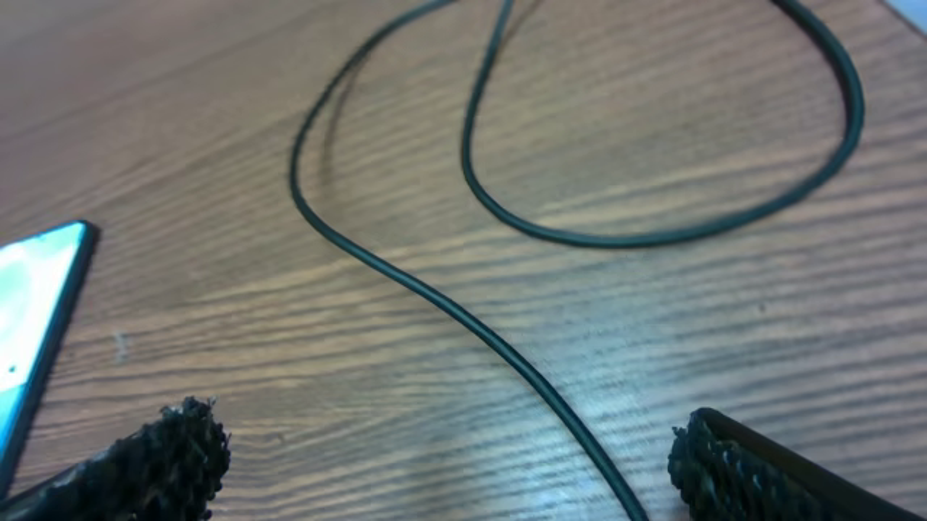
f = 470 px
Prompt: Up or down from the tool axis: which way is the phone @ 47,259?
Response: Down.

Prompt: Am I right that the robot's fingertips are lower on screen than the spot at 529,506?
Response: No.

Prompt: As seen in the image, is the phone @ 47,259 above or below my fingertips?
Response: Above.

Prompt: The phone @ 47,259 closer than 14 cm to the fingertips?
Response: No.

